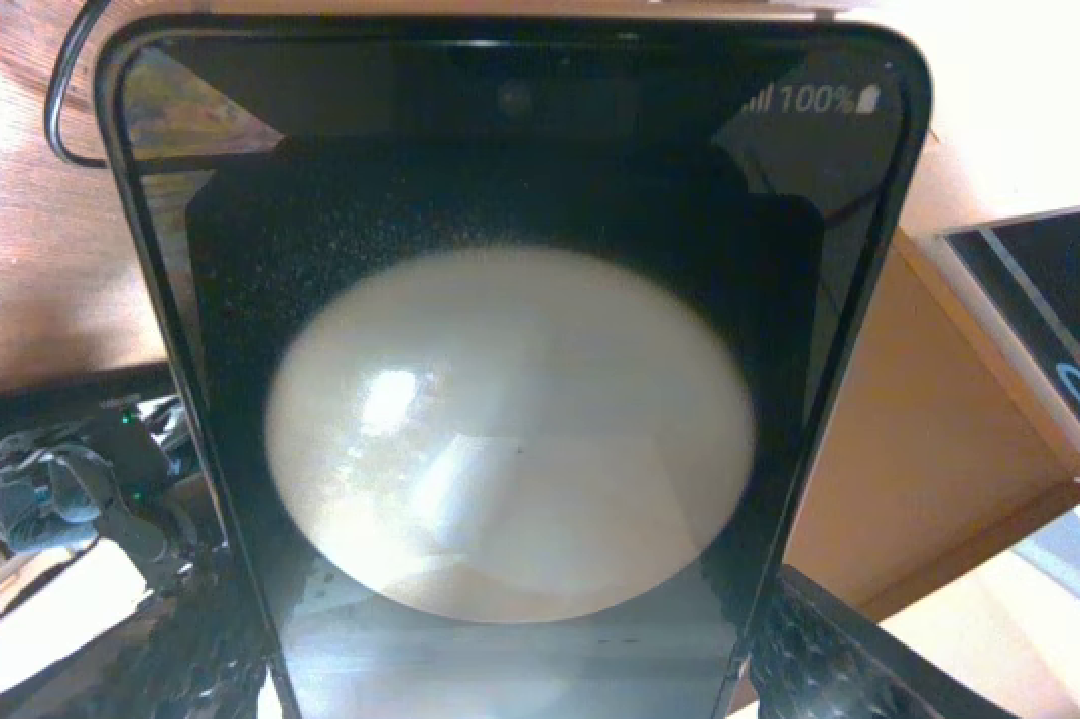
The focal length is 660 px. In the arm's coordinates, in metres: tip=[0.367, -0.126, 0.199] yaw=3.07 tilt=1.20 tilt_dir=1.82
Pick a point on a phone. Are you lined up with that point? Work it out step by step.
Phone: at (510, 230)
Spot straight below the gripper: (512, 595)
Error right in the picture ≈ 0.029 m
Error up in the picture ≈ 0.031 m
Picture right, in the arm's axes = (cos(yaw), sin(yaw)) = (cos(3.07), sin(3.07)) = (-0.997, 0.072)
Picture up, in the arm's axes = (-sin(yaw), cos(yaw)) = (-0.072, -0.997)
Move = error right × picture right + error up × picture up = 0.029 × (-0.997, 0.072) + 0.031 × (-0.072, -0.997) = (-0.031, -0.029) m
New position = tip + move = (0.367, -0.126) + (-0.031, -0.029) = (0.336, -0.155) m
Length of the move = √((-0.031)² + (-0.029)²) = 0.042 m
Lined up (within 0.02 m)? 0.042 ≥ 0.02, so no
